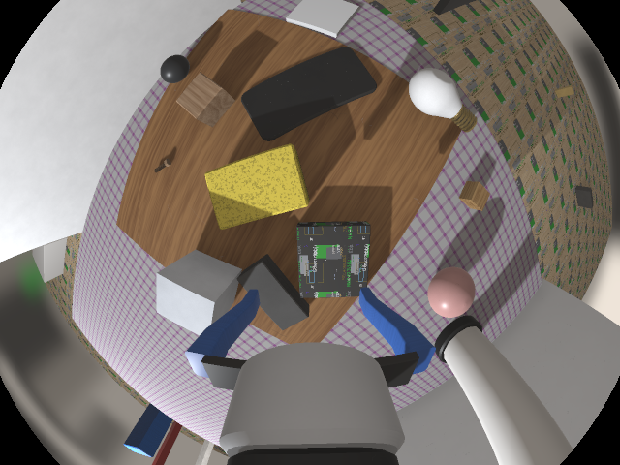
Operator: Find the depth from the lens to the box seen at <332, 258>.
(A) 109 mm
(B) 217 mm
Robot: (B)
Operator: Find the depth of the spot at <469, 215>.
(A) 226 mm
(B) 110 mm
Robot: (A)
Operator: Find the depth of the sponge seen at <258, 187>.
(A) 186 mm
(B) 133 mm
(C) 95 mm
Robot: (A)
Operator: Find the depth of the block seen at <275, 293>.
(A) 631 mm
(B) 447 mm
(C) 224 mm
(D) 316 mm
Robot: (C)
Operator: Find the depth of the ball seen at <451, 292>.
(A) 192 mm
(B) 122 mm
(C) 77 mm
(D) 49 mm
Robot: (A)
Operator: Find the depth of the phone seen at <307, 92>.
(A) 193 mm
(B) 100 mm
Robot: (A)
